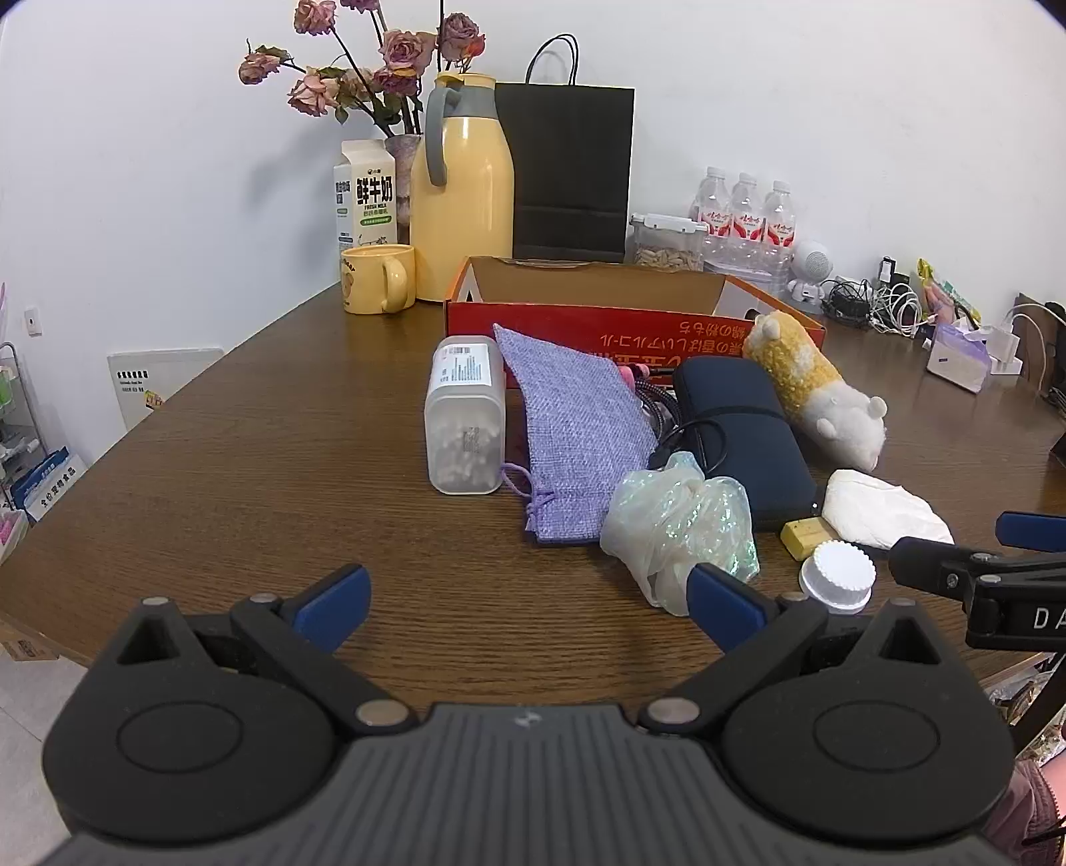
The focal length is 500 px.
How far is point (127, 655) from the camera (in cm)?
6.2
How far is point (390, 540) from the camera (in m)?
0.239
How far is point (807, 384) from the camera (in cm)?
32.1
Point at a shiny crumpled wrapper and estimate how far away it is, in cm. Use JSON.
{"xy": [680, 527], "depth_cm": 18.4}
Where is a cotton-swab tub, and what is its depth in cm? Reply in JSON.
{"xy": [465, 417], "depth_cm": 24.8}
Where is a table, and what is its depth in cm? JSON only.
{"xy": [267, 427], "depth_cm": 33.1}
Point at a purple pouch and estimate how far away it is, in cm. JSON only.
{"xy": [577, 427], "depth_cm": 25.7}
